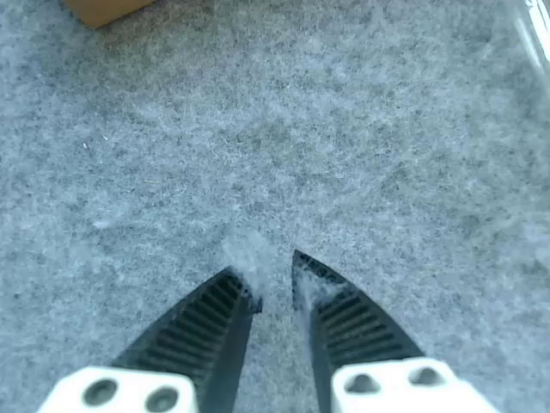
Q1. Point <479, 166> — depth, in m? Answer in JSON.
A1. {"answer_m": 0.133}

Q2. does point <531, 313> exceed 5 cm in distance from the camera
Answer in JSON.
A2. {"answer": true}

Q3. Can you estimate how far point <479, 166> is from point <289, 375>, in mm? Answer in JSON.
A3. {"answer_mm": 97}

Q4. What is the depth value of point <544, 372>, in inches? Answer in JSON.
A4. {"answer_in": 5.0}

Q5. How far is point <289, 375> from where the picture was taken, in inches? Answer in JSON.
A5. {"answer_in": 5.3}

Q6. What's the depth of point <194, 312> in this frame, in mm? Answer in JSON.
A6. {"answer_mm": 100}

